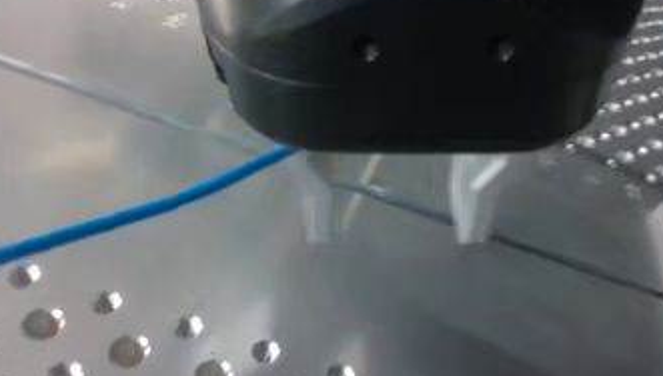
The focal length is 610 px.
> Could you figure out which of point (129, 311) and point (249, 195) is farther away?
point (249, 195)
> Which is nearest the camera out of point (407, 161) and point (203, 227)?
point (203, 227)
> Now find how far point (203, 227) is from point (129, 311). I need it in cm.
3.4
